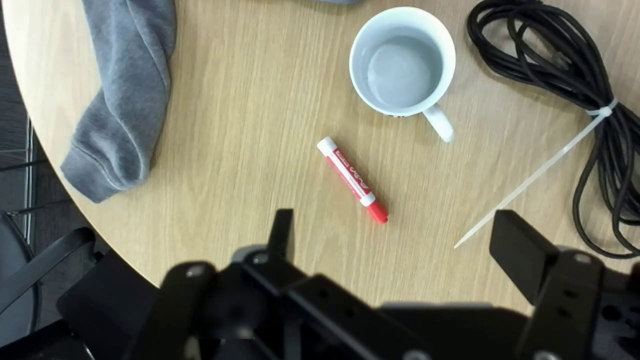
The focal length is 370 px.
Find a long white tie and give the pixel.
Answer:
(529, 182)

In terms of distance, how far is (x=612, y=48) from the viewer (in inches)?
14.41

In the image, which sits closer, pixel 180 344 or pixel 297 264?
pixel 180 344

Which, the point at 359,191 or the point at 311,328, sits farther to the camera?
the point at 359,191

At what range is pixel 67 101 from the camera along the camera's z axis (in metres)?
0.51

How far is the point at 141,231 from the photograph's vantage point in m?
0.52

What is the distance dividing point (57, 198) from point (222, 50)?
1415mm

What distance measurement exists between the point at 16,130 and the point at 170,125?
141.3cm

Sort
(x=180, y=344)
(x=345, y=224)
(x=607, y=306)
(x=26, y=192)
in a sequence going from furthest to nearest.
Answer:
(x=26, y=192) > (x=345, y=224) > (x=607, y=306) > (x=180, y=344)

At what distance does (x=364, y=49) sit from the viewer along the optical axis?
353 mm

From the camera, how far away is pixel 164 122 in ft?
1.58

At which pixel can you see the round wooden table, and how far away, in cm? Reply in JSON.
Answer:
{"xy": [250, 125], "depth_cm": 46.0}

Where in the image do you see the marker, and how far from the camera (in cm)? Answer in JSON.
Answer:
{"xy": [352, 180], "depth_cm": 42.3}

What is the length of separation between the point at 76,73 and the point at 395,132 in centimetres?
43.1

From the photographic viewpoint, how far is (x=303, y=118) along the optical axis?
444 mm

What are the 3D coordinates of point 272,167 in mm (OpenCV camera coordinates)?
(-64, -17, 463)

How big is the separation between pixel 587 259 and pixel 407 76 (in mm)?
321

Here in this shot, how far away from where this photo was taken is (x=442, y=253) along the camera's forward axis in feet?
1.42

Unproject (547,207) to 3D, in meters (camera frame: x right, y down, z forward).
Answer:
(0.244, 0.029, 0.400)

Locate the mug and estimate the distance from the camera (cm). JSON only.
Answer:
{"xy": [401, 63], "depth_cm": 40.3}

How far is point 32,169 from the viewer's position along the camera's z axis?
1465 millimetres
